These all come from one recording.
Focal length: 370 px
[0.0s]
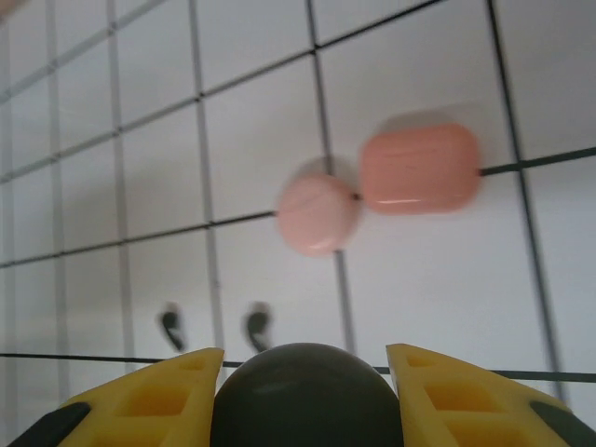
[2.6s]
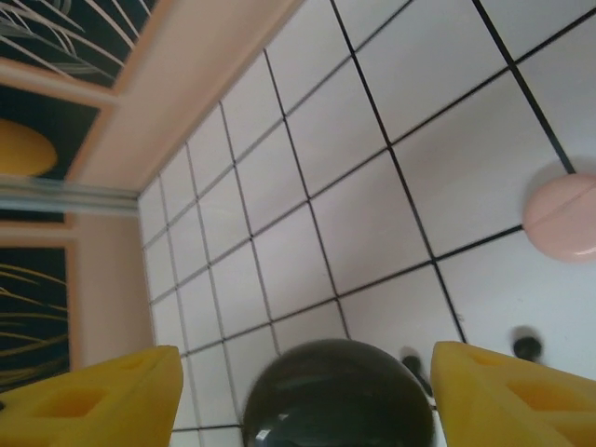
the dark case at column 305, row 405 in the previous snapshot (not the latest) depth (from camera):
7.6 centimetres
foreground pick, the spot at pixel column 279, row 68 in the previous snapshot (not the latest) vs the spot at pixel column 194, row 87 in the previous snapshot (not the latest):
the spot at pixel column 279, row 68 in the previous snapshot (not the latest)
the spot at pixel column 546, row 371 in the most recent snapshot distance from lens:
7.1 centimetres
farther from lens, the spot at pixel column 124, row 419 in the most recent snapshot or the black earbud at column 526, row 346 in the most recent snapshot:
the black earbud at column 526, row 346 in the most recent snapshot
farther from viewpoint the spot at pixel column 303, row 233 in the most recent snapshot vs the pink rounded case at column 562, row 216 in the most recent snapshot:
the spot at pixel column 303, row 233 in the most recent snapshot
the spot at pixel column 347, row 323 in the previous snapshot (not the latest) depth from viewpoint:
21.8 centimetres
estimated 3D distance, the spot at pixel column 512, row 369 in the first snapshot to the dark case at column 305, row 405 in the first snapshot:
14.7 centimetres
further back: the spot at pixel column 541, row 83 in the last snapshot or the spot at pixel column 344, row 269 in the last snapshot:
the spot at pixel column 344, row 269 in the last snapshot
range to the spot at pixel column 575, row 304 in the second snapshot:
21.1 centimetres
